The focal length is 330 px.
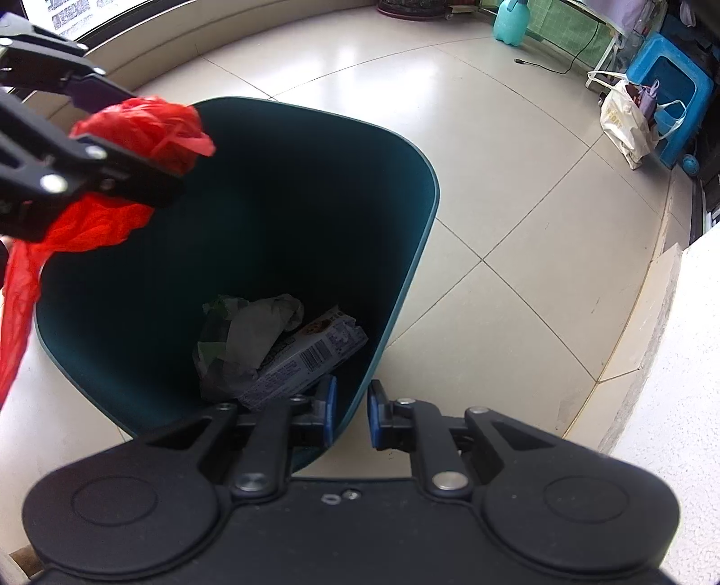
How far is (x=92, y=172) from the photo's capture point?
0.077 metres

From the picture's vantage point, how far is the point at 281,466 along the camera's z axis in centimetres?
6.2

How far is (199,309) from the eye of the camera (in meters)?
0.352

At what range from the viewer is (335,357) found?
388 mm

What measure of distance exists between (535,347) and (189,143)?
49.0 cm

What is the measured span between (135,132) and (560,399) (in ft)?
1.787

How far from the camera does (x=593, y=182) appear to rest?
600 mm

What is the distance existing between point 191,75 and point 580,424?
1213 mm

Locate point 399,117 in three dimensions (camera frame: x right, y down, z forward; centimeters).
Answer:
(9.7, -41.0, 62.7)

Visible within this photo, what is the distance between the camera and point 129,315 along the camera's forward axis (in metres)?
0.238

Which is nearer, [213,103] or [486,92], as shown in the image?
[213,103]

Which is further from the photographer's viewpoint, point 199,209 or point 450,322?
point 450,322

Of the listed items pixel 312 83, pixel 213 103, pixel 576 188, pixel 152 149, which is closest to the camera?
pixel 152 149

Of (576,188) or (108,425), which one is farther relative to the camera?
(576,188)

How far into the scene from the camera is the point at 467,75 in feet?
2.415

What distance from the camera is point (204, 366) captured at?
13.08 inches

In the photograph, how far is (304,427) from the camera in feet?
0.301

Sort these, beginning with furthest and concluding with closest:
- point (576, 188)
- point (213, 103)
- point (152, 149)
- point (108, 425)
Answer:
1. point (576, 188)
2. point (108, 425)
3. point (213, 103)
4. point (152, 149)

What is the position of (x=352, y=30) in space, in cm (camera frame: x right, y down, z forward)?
(-0.9, -93.9, 83.5)

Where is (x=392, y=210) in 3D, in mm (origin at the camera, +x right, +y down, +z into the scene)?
(25, -65, 213)

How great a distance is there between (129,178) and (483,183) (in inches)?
23.64

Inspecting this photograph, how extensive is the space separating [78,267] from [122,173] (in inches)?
5.55

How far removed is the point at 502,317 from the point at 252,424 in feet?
1.481
